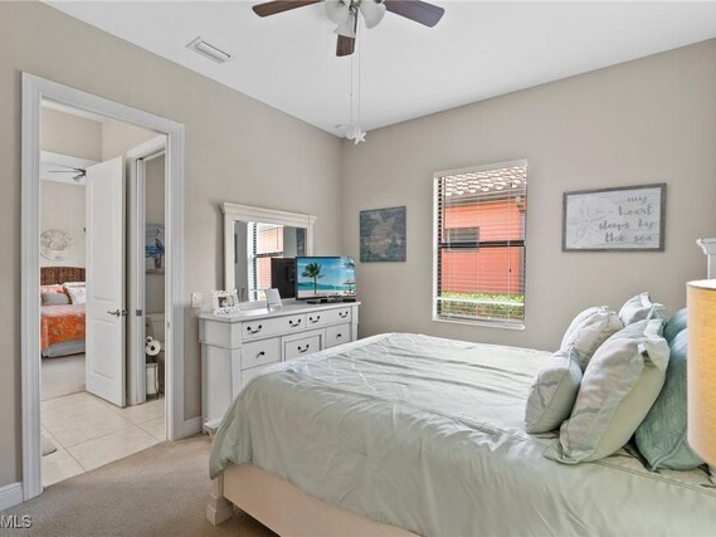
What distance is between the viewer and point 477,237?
3.66 metres

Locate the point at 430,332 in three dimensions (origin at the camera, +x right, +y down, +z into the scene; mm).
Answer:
(727, 641, 3804)

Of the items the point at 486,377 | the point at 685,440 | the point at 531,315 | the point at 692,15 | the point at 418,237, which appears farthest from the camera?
the point at 418,237

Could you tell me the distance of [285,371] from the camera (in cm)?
186

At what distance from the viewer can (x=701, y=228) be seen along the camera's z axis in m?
2.62

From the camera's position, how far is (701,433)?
2.25ft

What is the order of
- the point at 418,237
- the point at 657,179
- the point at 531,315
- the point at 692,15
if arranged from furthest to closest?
the point at 418,237, the point at 531,315, the point at 657,179, the point at 692,15

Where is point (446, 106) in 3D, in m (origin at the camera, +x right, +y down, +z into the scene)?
(0.83, -1.53, 3.59)

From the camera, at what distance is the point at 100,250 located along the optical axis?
11.7 feet

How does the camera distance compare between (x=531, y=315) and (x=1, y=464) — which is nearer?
(x=1, y=464)

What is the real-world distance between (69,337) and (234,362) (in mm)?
4013

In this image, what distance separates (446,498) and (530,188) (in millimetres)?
2779

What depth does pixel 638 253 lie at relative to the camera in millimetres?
2830

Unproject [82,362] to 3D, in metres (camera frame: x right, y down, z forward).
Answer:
(-3.66, 1.25, 4.92)

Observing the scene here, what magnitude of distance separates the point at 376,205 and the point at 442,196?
2.40 ft

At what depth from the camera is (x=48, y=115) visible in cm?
402

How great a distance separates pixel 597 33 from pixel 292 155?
262 cm

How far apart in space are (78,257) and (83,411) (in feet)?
14.6

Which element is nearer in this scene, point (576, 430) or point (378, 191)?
point (576, 430)

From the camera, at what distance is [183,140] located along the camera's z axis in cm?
284

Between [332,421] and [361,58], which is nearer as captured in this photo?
[332,421]

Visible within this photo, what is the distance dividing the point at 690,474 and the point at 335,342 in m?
2.87

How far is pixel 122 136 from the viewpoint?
373cm
